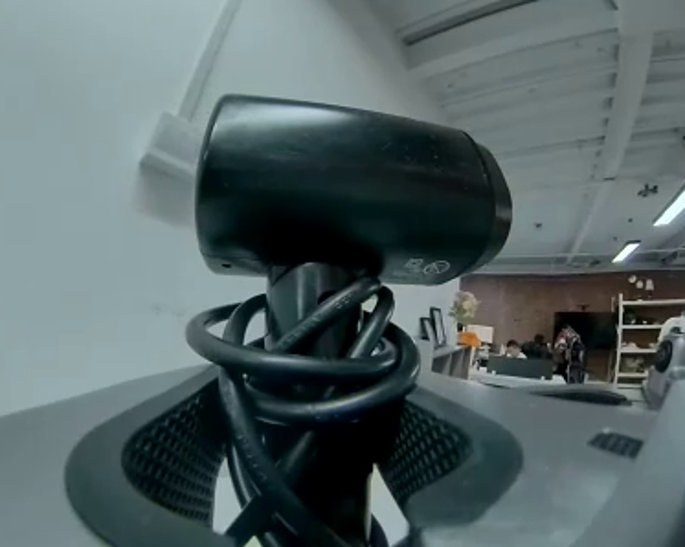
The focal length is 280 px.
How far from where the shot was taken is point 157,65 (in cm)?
32.0

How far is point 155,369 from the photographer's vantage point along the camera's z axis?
0.382 meters

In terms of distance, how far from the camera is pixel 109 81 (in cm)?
26.6

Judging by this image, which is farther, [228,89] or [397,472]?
[228,89]

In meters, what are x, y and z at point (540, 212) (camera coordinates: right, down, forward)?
(2.680, -0.734, 3.353)

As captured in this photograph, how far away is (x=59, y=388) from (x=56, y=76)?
453mm

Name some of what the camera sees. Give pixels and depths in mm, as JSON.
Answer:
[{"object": "hair dryer", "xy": [353, 193], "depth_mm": 96}]

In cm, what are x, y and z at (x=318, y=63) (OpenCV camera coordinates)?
(-5.1, -60.3, 66.0)

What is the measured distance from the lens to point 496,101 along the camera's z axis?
1643mm

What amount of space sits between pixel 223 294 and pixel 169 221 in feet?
0.543

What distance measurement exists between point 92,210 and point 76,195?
32mm

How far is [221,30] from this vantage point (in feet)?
1.321

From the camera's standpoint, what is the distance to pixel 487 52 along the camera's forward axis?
1.062m

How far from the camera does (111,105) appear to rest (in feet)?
0.911

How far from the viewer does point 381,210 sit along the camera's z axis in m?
0.101

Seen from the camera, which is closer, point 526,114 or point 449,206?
point 449,206

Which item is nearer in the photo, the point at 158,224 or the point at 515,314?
the point at 158,224

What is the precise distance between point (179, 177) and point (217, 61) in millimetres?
269
